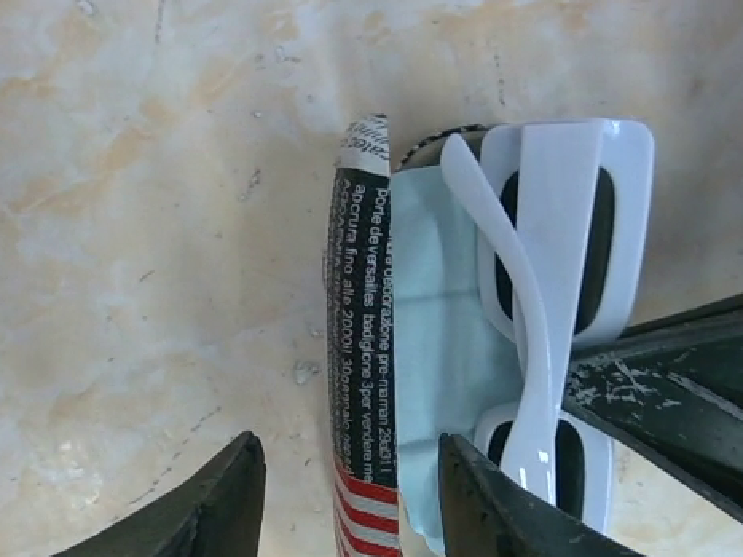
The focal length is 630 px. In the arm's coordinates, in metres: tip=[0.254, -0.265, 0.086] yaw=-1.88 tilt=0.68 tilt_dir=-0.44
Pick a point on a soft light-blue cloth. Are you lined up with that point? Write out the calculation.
Soft light-blue cloth: at (458, 369)
Where the gripper would land, going straight down: (351, 451)
Offset right in the picture ~ 0.039 m
Offset up in the picture ~ 0.008 m
Picture right, in the arm's axes = (cos(yaw), sin(yaw)) = (cos(-1.88), sin(-1.88)) = (-0.304, -0.953)
Picture up, in the arm's axes = (-sin(yaw), cos(yaw)) = (0.953, -0.304)
Move = offset right * picture right + offset up * picture up = 0.039 * (-0.304, -0.953) + 0.008 * (0.953, -0.304) = (-0.004, -0.040) m
Goal = tip + move = (0.254, -0.265) + (-0.004, -0.040) = (0.250, -0.305) m
Distance to move = sqrt((-0.004)**2 + (-0.040)**2) = 0.040 m
Lined up (within 0.02 m)? 0.040 >= 0.02, so no
